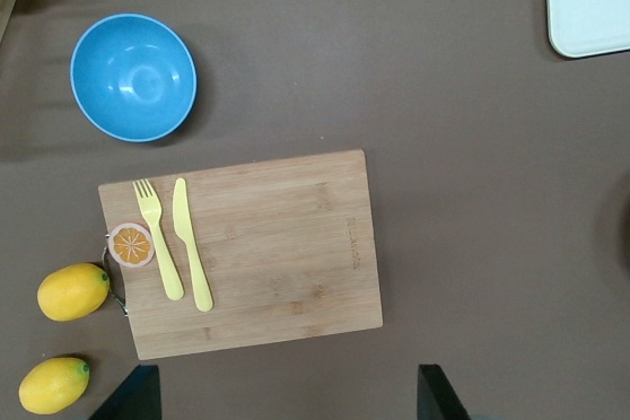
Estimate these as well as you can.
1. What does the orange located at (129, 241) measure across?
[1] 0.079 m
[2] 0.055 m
[2] 0.055 m
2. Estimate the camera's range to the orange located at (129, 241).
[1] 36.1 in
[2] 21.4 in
[2] 21.4 in
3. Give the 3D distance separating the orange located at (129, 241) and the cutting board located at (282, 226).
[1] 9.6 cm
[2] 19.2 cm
[2] 19.2 cm
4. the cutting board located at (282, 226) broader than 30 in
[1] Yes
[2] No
[2] No
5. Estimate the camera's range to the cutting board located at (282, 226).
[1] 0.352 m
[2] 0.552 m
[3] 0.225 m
[2] 0.552 m
